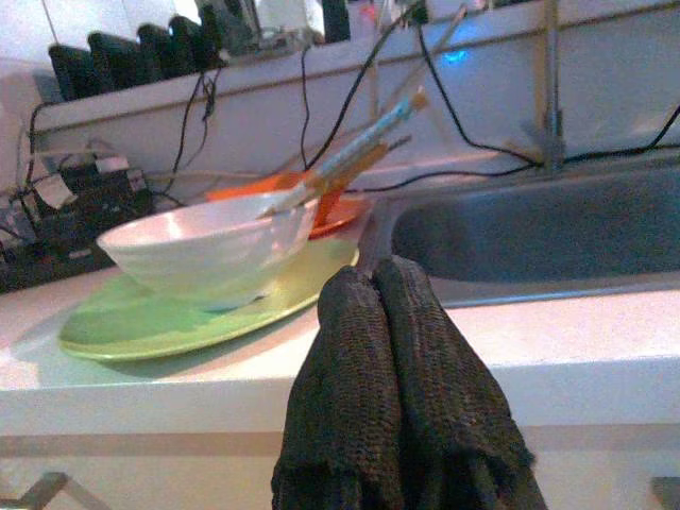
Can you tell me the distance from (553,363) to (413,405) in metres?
0.167

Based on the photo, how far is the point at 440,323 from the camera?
0.072 metres

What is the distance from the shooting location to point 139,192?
0.727 meters

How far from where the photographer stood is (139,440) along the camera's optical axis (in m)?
0.265

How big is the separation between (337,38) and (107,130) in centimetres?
44.1

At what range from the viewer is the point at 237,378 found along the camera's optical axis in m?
0.230

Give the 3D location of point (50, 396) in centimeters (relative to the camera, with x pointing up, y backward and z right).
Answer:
(-8.5, -25.5, -17.6)

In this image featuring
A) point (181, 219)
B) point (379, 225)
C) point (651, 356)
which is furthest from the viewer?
point (379, 225)

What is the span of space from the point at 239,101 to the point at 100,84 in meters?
0.289

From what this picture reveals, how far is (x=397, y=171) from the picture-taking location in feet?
2.271

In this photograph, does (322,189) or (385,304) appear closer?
(385,304)

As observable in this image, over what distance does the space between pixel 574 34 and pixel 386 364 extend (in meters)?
0.695

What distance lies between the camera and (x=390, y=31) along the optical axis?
61.9 cm

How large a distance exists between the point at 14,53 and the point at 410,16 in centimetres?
71.1

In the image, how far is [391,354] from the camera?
0.069 m

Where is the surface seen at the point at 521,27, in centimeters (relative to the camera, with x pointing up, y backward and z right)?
(31.8, -59.2, 24.8)

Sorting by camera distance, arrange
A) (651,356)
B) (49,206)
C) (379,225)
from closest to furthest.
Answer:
(651,356) → (379,225) → (49,206)

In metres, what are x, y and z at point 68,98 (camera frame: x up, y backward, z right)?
(0.292, -0.788, -0.510)

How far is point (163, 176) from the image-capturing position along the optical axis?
0.762 meters

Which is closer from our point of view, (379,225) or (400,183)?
(379,225)

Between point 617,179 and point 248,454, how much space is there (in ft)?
1.859

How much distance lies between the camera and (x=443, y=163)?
26.63 inches
